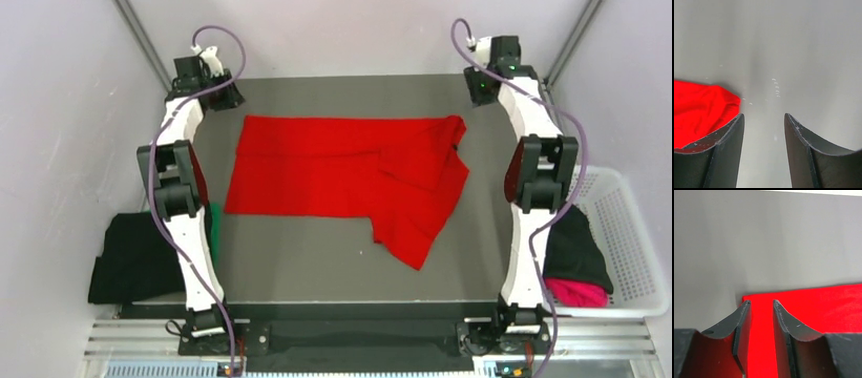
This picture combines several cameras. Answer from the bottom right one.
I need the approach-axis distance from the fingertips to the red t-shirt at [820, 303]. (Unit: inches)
2.3 in
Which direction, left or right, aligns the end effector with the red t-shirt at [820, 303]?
right
